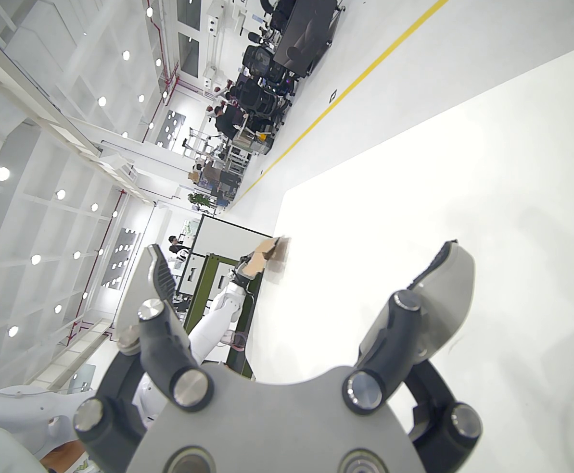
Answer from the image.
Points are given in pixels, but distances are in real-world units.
### What distance separates the spot at x=519, y=46 from the spot at x=170, y=349?
approx. 56.2 inches

### What distance separates the spot at x=483, y=298 from the spot at x=233, y=178?
approx. 227.8 inches

### What distance separates the spot at x=442, y=397 from the spot at x=329, y=317?
approx. 14.4 inches

### What's the z-distance of the spot at x=519, y=46 from the camera?
approx. 29.8 inches

